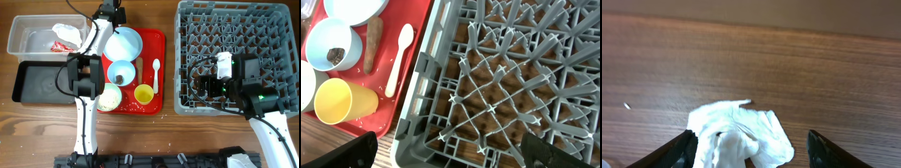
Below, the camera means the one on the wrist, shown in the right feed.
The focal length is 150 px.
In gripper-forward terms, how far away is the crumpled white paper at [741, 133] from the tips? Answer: 3.3 centimeters
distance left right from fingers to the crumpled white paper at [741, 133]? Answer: 0.8 centimeters to the left
